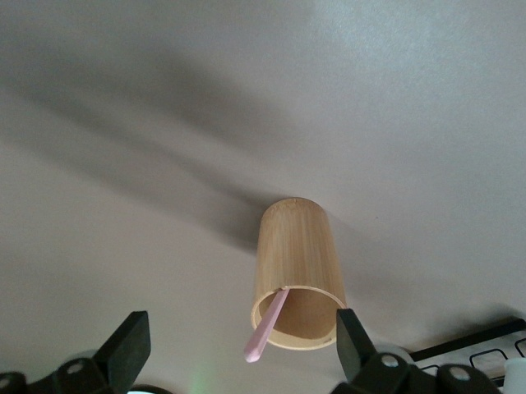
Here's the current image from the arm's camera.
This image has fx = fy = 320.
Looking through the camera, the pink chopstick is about 0.188 m away.
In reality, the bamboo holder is 0.074 m wide.
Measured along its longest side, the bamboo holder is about 0.144 m.
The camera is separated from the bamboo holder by 0.246 m.
